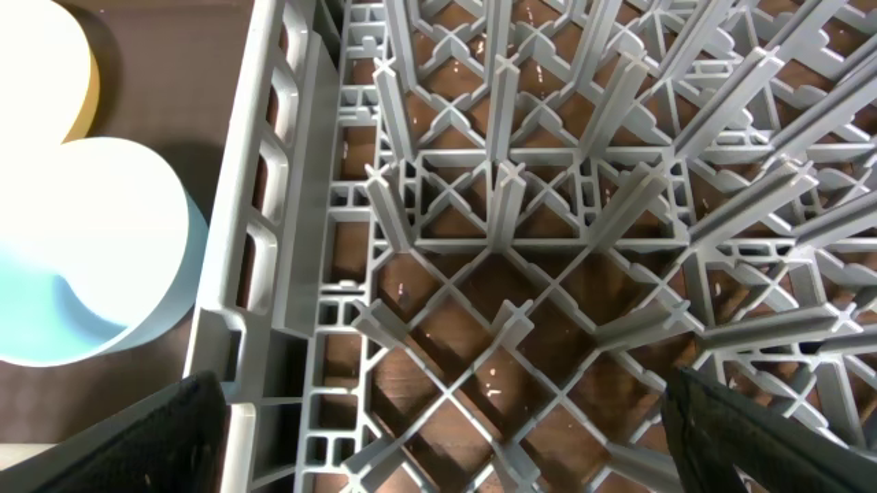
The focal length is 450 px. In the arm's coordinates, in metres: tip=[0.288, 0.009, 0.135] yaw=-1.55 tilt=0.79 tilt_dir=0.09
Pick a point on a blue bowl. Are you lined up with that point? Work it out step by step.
Blue bowl: at (95, 260)
Spot straight below the gripper: (455, 408)
Gap right in the picture ≈ -0.217 m
Gap up in the picture ≈ 0.083 m
Picture right, in the arm's axes = (cos(yaw), sin(yaw)) = (cos(-1.55), sin(-1.55)) = (0.021, -1.000)
Picture up, in the arm's axes = (-sin(yaw), cos(yaw)) = (1.000, 0.021)
Move = gap right * picture right + gap up * picture up = -0.217 * (0.021, -1.000) + 0.083 * (1.000, 0.021) = (0.078, 0.219) m
Goal = tip + move = (0.288, 0.009) + (0.078, 0.219) = (0.366, 0.228) m
Length of the move = sqrt(0.078^2 + 0.219^2) = 0.232 m
Lined up (within 0.02 m)? 0.232 >= 0.02, so no
